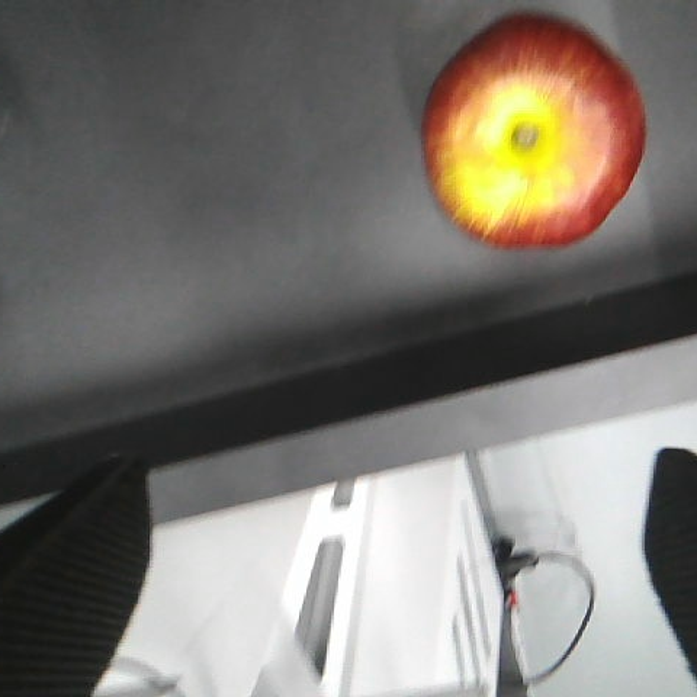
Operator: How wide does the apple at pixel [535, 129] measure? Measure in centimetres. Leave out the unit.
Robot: 6.7
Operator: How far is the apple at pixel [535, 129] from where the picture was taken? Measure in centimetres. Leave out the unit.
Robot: 21.1
